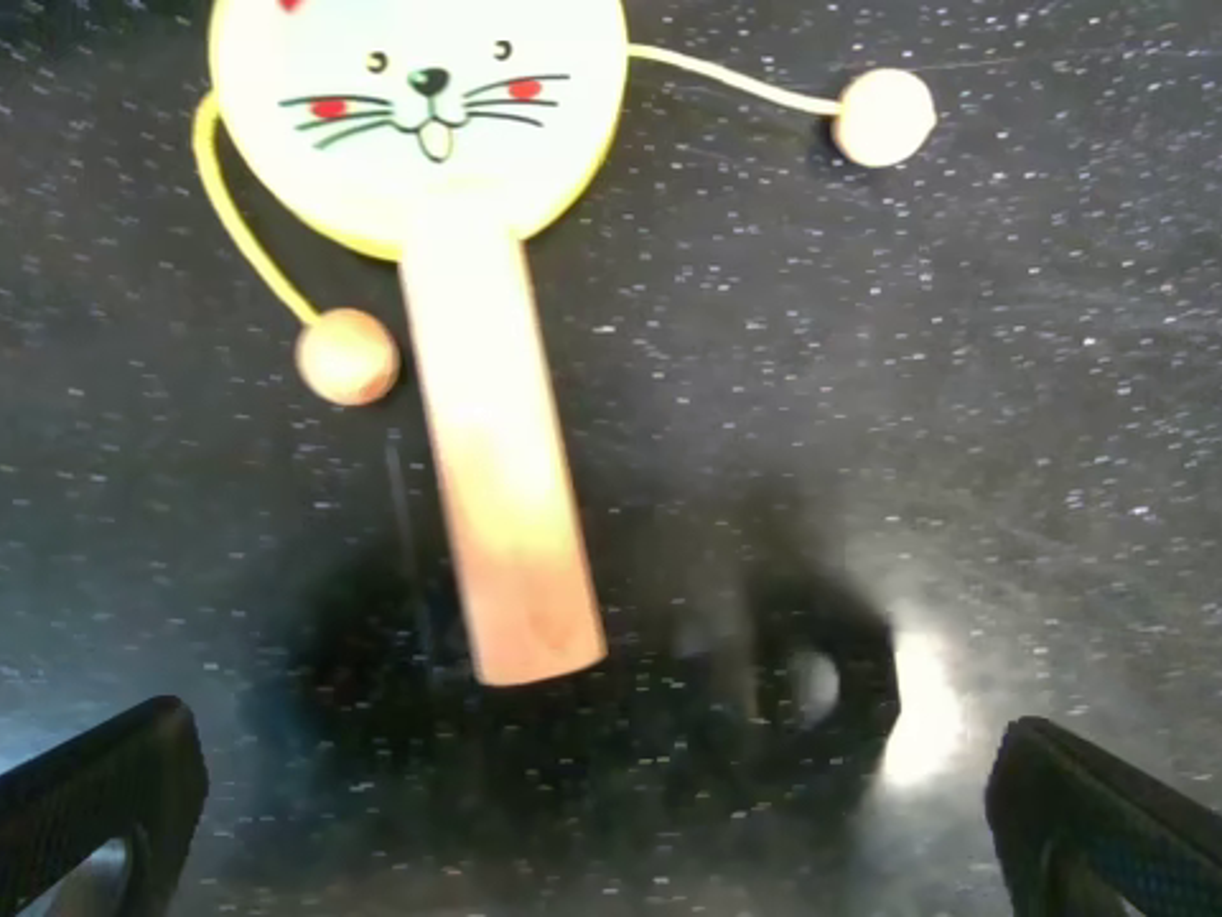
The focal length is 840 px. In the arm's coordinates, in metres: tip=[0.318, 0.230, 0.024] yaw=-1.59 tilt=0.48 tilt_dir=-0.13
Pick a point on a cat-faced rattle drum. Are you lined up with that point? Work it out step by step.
Cat-faced rattle drum: pixel (416, 113)
Where the gripper would land: (594, 691)
Error right in the image ~ -0.024 m
Error up in the image ~ 0.074 m
Image right, in the arm's axes = (cos(yaw), sin(yaw)) = (cos(-1.59), sin(-1.59)) = (-0.019, -1.000)
Image up, in the arm's axes = (-sin(yaw), cos(yaw)) = (1.000, -0.019)
Move = error right * image right + error up * image up = -0.024 * (-0.019, -1.000) + 0.074 * (1.000, -0.019) = (0.074, 0.023) m
New position = tip + move = (0.318, 0.230) + (0.074, 0.023) = (0.392, 0.253) m
Length of the move = sqrt(0.074**2 + 0.023**2) = 0.077 m
Lined up (within 0.02 m)? 0.077 >= 0.02, so no
